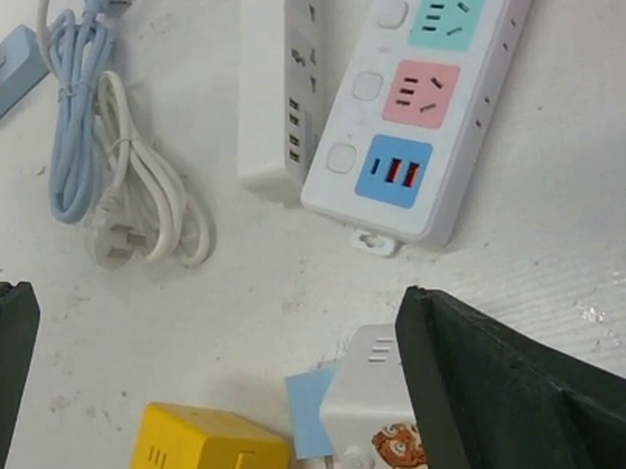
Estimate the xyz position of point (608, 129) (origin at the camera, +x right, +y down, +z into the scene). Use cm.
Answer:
(13.7, -5.0, 33.3)

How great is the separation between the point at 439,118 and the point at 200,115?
0.188 metres

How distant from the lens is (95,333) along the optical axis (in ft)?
1.544

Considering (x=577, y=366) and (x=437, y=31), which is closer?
(x=577, y=366)

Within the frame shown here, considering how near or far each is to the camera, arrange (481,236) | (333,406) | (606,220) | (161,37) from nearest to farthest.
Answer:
1. (333,406)
2. (606,220)
3. (481,236)
4. (161,37)

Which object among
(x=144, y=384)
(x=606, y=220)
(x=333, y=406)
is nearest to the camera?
(x=333, y=406)

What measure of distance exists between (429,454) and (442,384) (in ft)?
0.060

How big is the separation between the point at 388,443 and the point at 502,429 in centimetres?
19.2

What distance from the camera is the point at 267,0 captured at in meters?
0.394

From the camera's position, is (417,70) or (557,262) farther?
(417,70)

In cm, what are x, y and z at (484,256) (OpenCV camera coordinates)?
(8.4, 1.0, 34.9)

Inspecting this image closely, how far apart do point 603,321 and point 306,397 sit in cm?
14.4

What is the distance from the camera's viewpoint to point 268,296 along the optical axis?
40.5cm

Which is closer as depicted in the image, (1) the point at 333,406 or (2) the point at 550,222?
(1) the point at 333,406

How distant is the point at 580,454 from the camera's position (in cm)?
8.0

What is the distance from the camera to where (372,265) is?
0.377 m

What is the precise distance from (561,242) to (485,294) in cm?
4.3

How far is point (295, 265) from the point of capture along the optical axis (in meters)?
0.401

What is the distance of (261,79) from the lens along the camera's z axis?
38.3 centimetres

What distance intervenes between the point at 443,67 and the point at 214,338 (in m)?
0.209

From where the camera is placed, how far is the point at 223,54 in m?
0.466

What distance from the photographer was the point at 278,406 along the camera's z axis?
1.268ft

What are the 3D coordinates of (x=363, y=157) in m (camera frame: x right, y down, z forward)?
(0.025, -0.041, 0.360)
